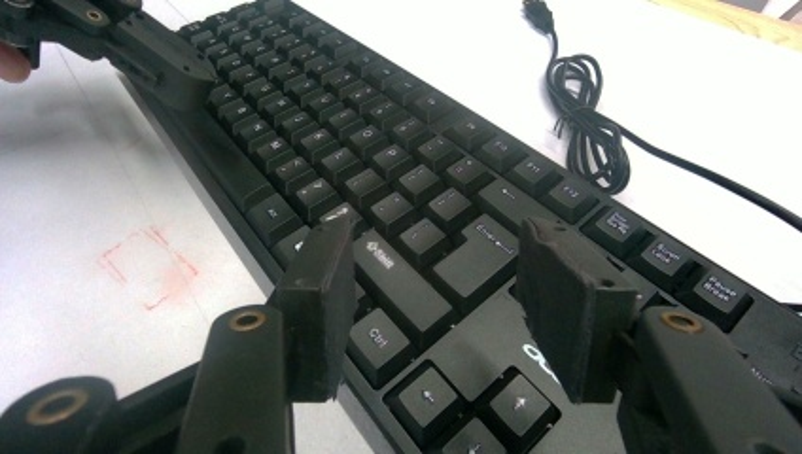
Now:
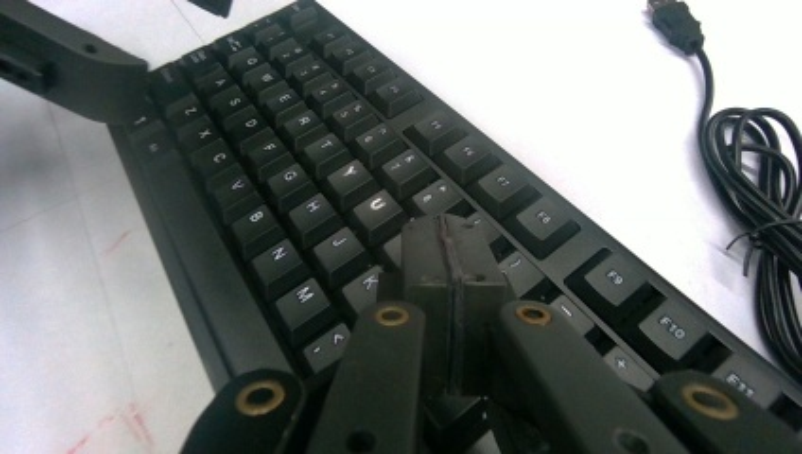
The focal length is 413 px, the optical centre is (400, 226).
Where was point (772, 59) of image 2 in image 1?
[599, 36]
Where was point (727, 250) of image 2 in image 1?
[555, 132]
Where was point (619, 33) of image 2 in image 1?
[502, 21]
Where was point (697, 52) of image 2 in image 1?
[550, 30]
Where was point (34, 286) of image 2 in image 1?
[71, 169]
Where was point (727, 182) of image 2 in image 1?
[557, 95]
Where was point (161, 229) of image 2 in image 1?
[171, 124]
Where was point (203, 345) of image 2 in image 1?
[205, 179]
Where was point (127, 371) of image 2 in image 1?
[147, 210]
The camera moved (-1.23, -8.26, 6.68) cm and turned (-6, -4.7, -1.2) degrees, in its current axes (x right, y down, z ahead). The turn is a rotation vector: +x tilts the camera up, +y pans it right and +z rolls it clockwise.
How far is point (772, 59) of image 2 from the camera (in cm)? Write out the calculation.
Same point in image 1: (599, 36)
Lens distortion: small
With the camera's turn undone = (599, 36) rotated by (6, 4.7, 1.2) degrees = (661, -25)
Shift in x = 661 - 772 = -111 px
Pixels from centre = 661 - 400 = 261 px
Depth = (focal length · move right - pixels from centre · move ahead) / shift = (413 · (-1.23) - 261 · 6.68) / (-111) = (-507.99 - 1743.48) / (-111) = -2251.47 / (-111) = 20.3 cm
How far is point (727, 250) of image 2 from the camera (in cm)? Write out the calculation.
Same point in image 1: (555, 132)
Lens distortion: small
With the camera's turn undone = (555, 132) rotated by (6, 4.7, 1.2) degrees = (603, 85)
Shift in y = 85 - 250 = -165 px
Pixels from centre = 85 - 226 = -141 px
Depth = (focal length · move down - pixels from centre · move ahead) / shift = (413 · (-8.26) - (-141) · 6.68) / (-165) = (-3411.38 - (-941.88)) / (-165) = -2469.5 / (-165) = 15.0 cm
